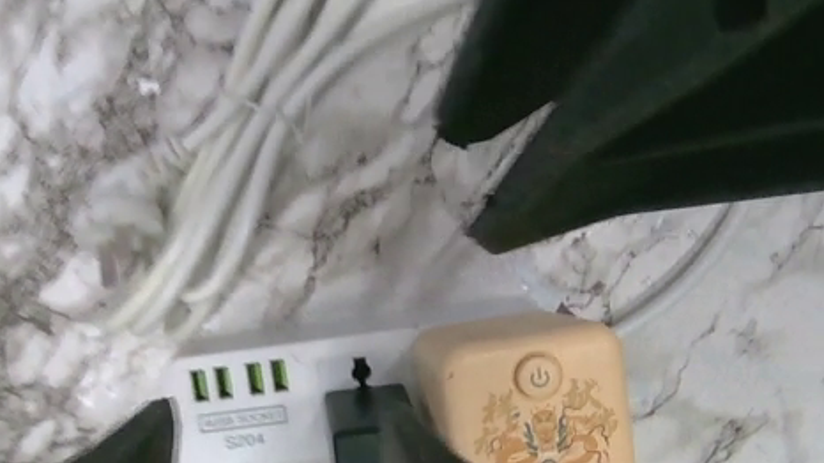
**Question:** Which side of the white power strip would you tap to send it toward the middle of the picture, left or right?
**Answer:** Left

**Question:** If this photo were cut into a left photo and a right photo, which one, left or right, would the white power strip mostly fit into?
**Answer:** Left

